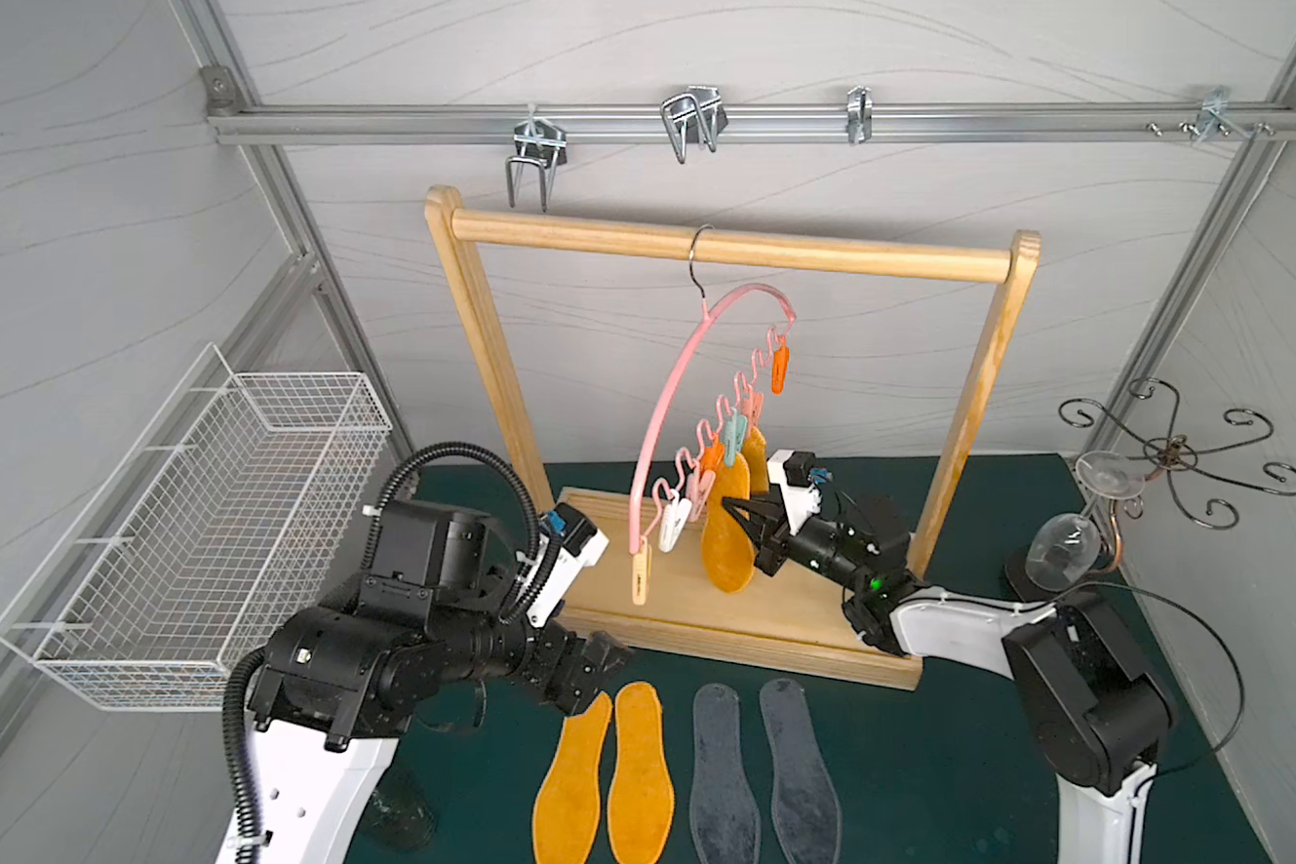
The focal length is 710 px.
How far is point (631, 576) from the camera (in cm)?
67.5
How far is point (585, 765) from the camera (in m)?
0.90
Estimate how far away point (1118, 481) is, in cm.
76.2
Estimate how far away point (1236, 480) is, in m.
0.77
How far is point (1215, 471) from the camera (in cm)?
79.2
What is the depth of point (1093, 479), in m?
0.76
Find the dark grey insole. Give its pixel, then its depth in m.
(807, 815), 0.856 m
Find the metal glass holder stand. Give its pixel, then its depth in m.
(1097, 431), 1.202 m
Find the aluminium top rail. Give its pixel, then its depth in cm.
(1292, 120), 80.1 cm
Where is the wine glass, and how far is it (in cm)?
(1065, 549), 87.5 cm
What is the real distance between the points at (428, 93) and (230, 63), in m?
0.20
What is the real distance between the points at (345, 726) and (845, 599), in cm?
51.4
